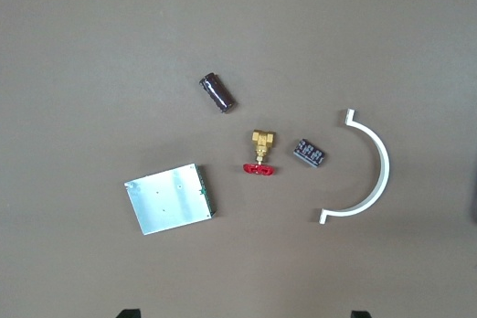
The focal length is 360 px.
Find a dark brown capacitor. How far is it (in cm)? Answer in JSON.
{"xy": [211, 82], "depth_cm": 57.2}
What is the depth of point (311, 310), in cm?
68.0
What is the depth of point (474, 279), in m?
0.644
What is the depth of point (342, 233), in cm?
64.0
